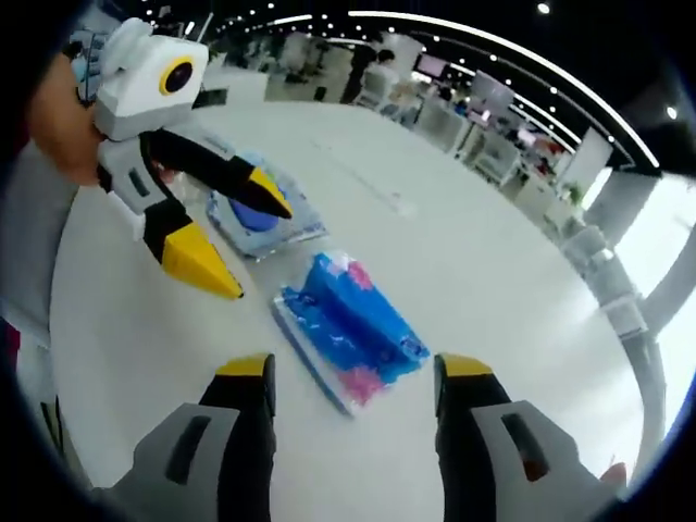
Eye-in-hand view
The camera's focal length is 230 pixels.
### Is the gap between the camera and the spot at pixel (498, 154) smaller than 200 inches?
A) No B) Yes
B) Yes

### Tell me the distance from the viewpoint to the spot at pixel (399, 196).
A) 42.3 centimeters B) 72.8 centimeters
A) 42.3 centimeters

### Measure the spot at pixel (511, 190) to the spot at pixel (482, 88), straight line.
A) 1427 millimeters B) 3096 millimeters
A) 1427 millimeters

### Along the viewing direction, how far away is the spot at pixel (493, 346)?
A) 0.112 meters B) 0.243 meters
B) 0.243 meters

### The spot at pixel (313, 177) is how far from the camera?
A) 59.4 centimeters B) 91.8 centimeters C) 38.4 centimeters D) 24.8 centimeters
C) 38.4 centimeters

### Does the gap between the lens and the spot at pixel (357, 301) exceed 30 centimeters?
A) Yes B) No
B) No

